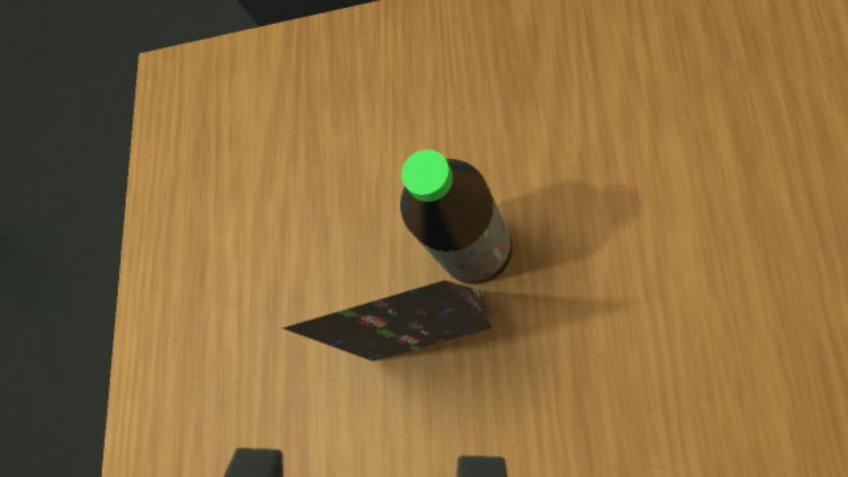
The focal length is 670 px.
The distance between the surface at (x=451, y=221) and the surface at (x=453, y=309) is 6.4 cm.
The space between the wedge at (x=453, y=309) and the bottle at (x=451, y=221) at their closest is 0.6 cm.
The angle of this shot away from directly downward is 23°.
